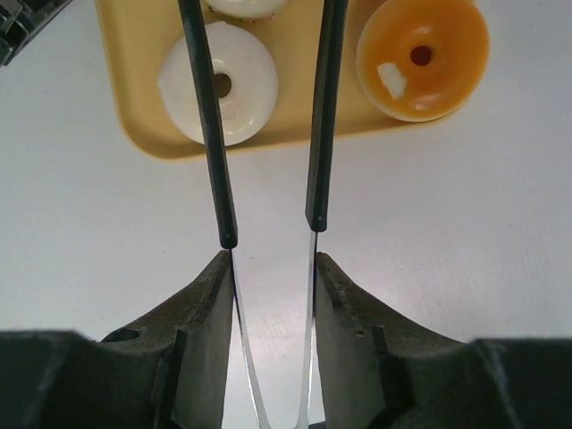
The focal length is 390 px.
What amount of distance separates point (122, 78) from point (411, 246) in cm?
22.9

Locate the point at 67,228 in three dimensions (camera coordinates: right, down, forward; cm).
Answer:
(-16.7, 1.1, 29.0)

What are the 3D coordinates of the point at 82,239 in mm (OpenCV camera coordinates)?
(-156, 20, 291)

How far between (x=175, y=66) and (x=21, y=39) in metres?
0.08

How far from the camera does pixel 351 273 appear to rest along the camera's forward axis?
27.0 centimetres

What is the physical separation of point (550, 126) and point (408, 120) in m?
0.09

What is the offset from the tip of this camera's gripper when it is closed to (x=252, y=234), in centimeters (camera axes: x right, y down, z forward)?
(-2.0, -0.3, 12.4)

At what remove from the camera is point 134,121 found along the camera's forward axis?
26.8cm

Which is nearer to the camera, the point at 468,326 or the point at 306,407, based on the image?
the point at 468,326

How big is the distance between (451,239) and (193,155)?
0.18m

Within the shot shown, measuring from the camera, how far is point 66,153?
28.0 cm

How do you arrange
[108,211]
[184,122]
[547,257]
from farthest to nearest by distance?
[108,211]
[547,257]
[184,122]

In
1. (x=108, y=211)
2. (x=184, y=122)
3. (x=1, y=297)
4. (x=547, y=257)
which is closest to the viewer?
(x=184, y=122)

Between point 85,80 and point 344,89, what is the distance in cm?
18.2

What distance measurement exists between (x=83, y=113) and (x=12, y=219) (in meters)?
0.10

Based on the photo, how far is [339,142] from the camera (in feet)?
0.84

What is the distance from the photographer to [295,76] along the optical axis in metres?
0.25

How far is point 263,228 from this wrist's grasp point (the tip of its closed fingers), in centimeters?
12.3

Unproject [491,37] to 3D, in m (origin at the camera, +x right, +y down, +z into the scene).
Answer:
(0.125, -0.107, 0.235)

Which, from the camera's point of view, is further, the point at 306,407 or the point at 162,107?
the point at 306,407

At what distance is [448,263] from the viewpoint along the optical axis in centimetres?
26.0

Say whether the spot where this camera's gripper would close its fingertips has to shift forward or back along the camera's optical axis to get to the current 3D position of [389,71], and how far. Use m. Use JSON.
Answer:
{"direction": "forward", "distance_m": 0.064}

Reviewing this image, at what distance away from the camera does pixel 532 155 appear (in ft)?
0.80

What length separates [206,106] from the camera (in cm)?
13.5

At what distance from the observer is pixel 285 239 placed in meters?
0.27

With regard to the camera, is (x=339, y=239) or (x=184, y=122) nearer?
(x=184, y=122)

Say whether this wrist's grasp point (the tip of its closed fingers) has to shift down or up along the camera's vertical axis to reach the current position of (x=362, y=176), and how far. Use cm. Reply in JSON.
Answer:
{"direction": "up", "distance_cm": 4.2}
